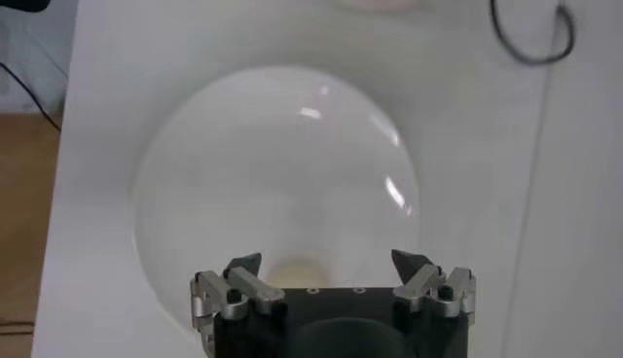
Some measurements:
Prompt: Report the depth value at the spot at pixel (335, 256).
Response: 38.9 cm

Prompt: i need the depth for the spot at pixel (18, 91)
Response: 72.4 cm

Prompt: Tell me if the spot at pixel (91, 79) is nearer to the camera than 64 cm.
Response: Yes

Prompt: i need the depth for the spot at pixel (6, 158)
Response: 90.6 cm

